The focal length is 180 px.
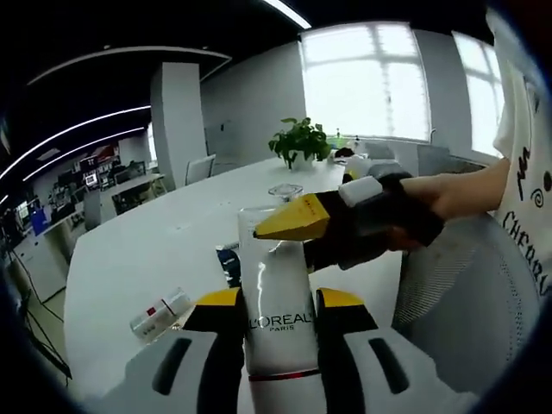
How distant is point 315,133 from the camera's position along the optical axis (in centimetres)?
102.4

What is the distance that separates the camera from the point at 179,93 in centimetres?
215.2

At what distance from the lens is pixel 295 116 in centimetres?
245.2

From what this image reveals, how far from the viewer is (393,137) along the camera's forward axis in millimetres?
1872

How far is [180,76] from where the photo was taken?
2.046 m

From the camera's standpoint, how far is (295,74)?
219.1cm

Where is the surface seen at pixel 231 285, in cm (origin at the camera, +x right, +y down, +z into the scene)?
(-8.5, 13.9, 29.2)

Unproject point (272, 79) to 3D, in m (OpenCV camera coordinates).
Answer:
(-0.113, -2.002, 2.389)

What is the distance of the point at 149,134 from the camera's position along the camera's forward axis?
170.15 inches

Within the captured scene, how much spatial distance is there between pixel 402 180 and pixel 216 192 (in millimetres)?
822

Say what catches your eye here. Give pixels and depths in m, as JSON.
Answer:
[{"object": "potted plant", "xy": [300, 142], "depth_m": 0.980}, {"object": "white worktop", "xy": [147, 259], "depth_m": 0.366}]

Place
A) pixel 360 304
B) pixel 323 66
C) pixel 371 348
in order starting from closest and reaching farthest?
pixel 371 348 → pixel 360 304 → pixel 323 66

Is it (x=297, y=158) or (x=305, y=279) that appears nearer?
(x=305, y=279)

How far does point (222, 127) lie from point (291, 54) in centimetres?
188.0

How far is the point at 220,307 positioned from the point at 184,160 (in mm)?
2981

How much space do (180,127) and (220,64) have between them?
1.628 m

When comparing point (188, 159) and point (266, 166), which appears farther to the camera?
point (188, 159)

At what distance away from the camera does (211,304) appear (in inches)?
3.27
